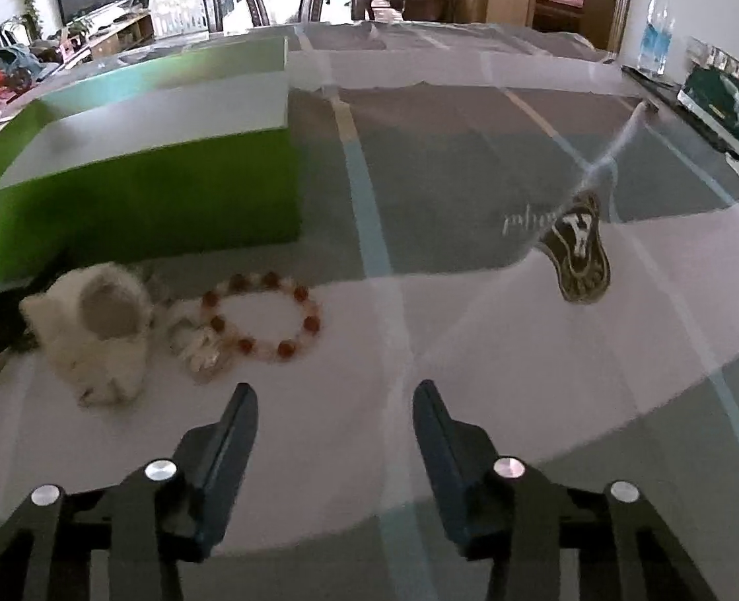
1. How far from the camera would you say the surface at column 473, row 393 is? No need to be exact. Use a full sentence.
The camera is separated from the surface at column 473, row 393 by 178 millimeters.
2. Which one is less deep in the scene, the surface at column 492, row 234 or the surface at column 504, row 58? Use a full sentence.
Between the surface at column 492, row 234 and the surface at column 504, row 58, the one closer to the camera is the surface at column 492, row 234.
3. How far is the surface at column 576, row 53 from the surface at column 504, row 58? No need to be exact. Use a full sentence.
As the crow flies, the surface at column 576, row 53 to the surface at column 504, row 58 is 256 millimeters.
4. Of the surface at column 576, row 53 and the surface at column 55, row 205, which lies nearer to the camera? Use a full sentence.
Looking at the surface at column 576, row 53 and the surface at column 55, row 205, the camera sits closer to the surface at column 55, row 205.
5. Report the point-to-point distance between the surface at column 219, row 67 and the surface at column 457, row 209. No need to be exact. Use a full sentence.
The Euclidean distance from the surface at column 219, row 67 to the surface at column 457, row 209 measures 256 millimeters.
